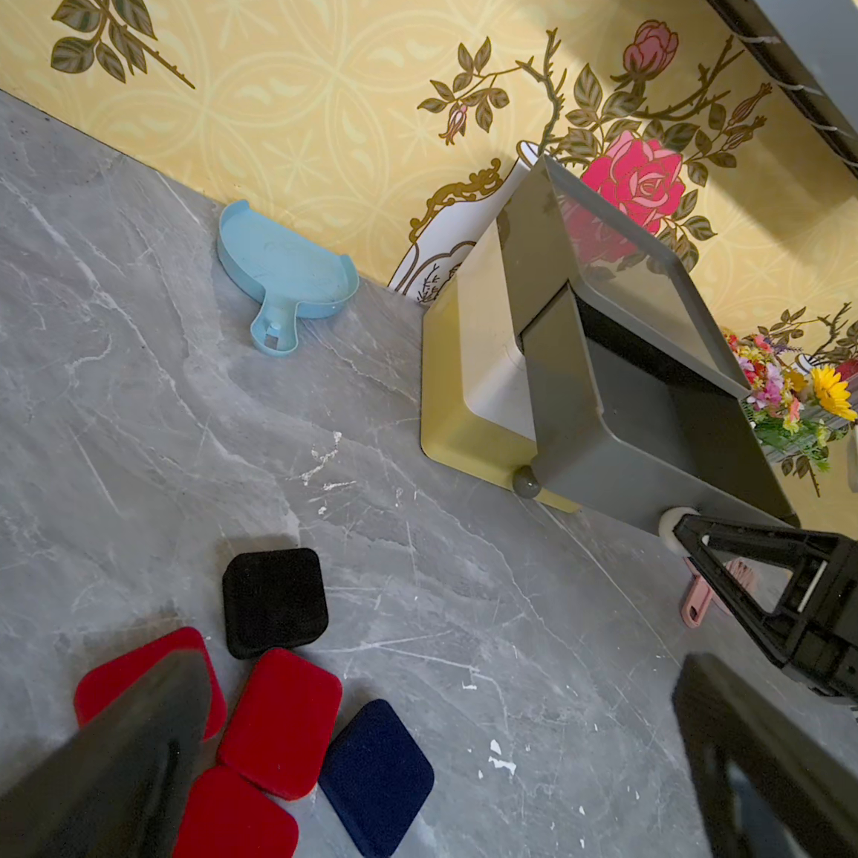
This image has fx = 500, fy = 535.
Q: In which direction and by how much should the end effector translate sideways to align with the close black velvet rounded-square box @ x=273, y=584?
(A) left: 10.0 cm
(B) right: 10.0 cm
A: A
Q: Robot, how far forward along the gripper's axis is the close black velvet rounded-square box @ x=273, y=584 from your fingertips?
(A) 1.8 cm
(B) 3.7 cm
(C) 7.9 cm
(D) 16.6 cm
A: D
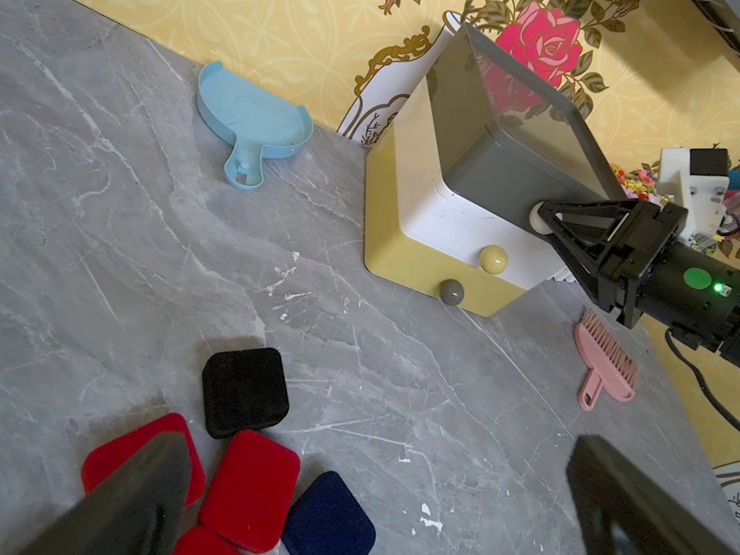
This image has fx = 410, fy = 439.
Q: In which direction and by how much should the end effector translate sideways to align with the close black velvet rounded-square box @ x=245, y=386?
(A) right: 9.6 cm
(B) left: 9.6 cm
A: B
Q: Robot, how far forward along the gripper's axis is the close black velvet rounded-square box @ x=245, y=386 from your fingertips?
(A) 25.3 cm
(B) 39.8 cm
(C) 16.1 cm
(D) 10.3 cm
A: C
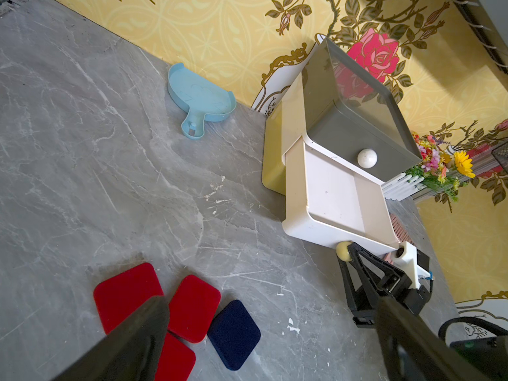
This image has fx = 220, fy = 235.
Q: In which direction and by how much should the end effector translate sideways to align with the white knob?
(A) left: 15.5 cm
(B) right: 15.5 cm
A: B
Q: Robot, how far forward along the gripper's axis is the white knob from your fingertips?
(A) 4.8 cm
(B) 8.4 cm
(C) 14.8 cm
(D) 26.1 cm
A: D
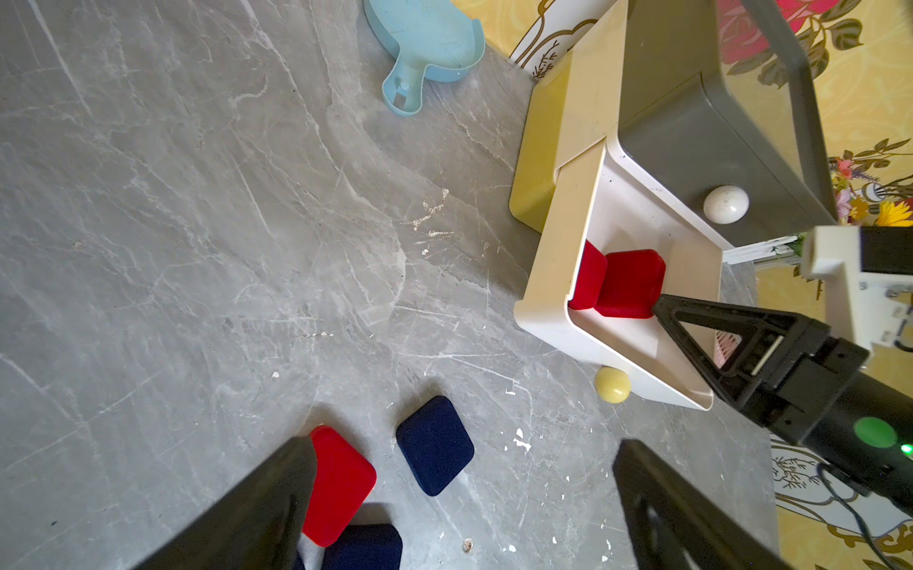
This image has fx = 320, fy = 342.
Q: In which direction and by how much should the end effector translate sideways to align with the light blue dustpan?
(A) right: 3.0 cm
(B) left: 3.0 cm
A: B
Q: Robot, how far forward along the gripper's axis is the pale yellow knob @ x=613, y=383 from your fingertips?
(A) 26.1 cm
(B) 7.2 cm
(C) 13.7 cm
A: C
